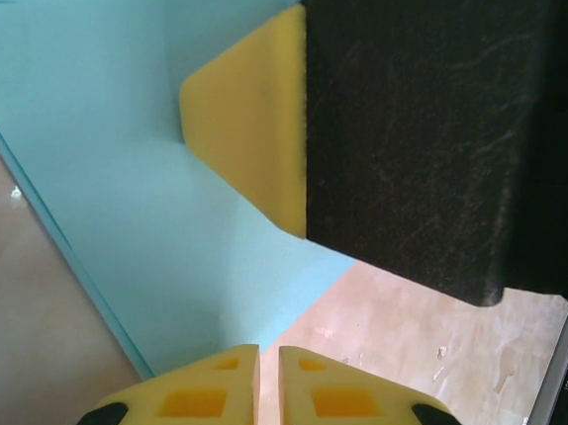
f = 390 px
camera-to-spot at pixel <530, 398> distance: 29.4 centimetres
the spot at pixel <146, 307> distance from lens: 8.3 centimetres
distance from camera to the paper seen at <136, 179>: 8.1 centimetres
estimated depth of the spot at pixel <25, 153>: 6.7 centimetres
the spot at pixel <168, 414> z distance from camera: 6.7 centimetres
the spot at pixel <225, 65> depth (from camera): 6.8 centimetres
